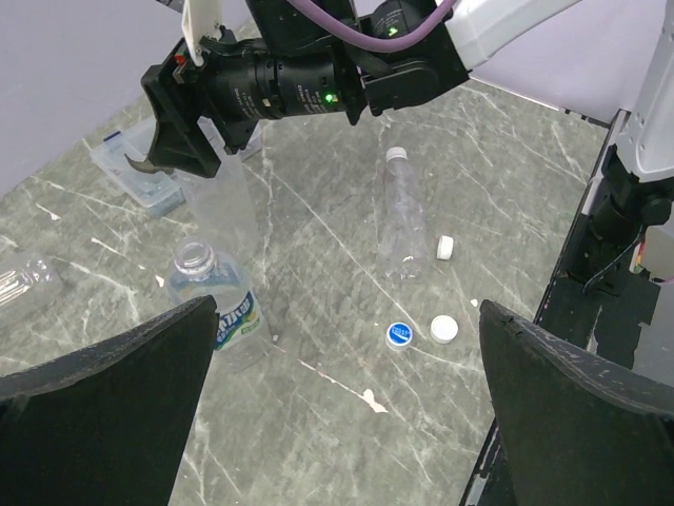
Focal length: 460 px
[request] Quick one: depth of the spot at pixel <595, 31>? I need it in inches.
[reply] 27.4in, roughly.
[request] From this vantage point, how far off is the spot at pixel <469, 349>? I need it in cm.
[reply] That's 52.0cm.
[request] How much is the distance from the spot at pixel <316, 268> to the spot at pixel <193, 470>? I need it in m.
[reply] Straight line: 0.262m.
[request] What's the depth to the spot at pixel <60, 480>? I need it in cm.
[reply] Looks like 7.7cm.
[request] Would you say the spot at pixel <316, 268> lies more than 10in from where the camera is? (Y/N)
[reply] Y
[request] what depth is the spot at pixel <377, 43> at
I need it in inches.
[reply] 12.4in or so.
